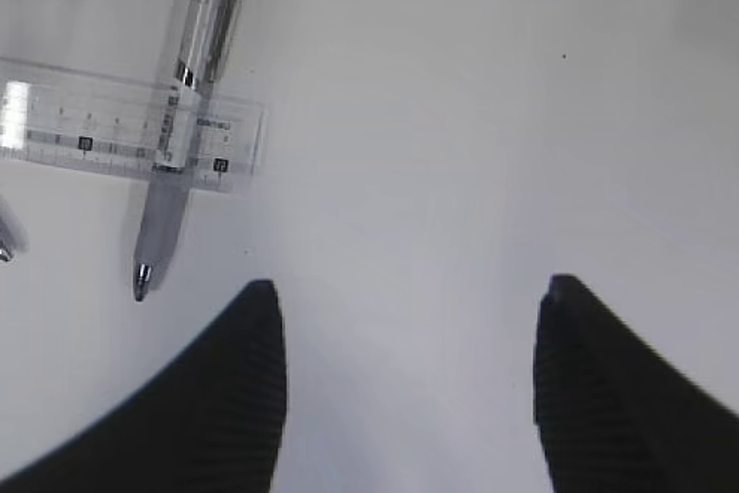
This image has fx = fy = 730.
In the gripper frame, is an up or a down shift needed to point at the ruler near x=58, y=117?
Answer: Go down.
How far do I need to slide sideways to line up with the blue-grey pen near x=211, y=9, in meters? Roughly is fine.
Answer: Roughly 0.07 meters to the left.
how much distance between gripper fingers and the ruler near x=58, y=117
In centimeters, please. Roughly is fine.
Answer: The gap is 21 centimeters.
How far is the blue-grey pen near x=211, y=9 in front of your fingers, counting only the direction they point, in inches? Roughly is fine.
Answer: Close to 7 inches.
